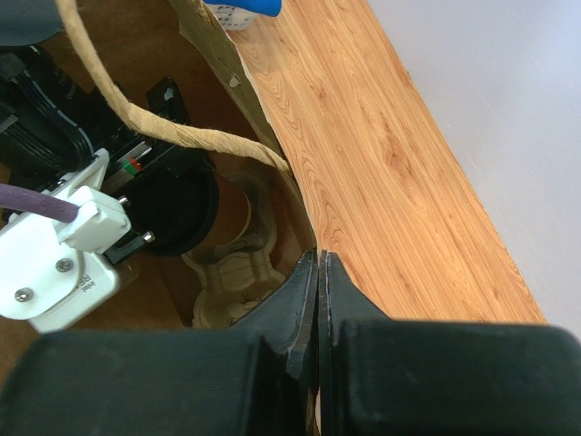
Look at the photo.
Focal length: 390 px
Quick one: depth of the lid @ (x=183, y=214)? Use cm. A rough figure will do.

From the viewpoint of this photo, the lid @ (x=183, y=214) is 29cm away.

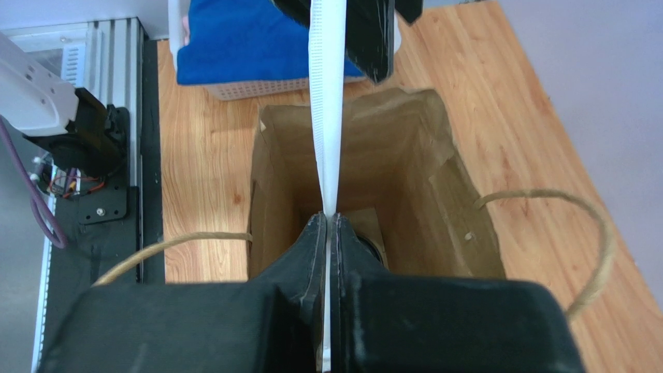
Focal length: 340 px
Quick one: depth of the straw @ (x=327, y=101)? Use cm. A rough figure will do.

From the viewpoint of this photo, the straw @ (x=327, y=101) is 12cm away.

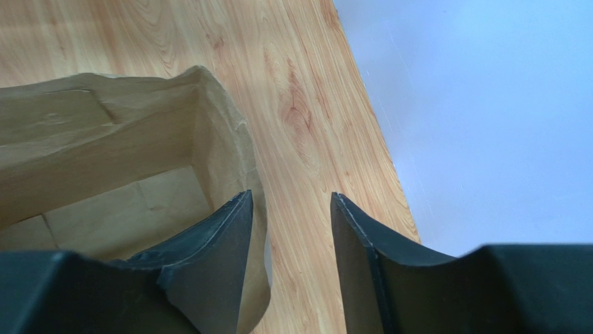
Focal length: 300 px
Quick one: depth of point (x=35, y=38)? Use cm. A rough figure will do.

From the viewpoint of this photo, point (x=35, y=38) is 40cm away.

